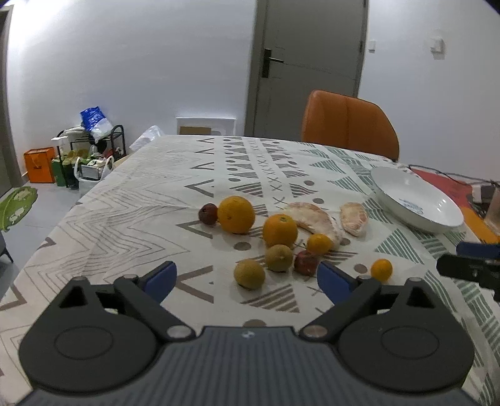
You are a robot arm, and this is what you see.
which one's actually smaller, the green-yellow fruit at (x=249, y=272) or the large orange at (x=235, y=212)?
The green-yellow fruit
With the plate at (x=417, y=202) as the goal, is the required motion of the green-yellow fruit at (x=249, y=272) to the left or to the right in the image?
Right
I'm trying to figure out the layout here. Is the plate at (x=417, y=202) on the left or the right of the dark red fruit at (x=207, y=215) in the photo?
Right
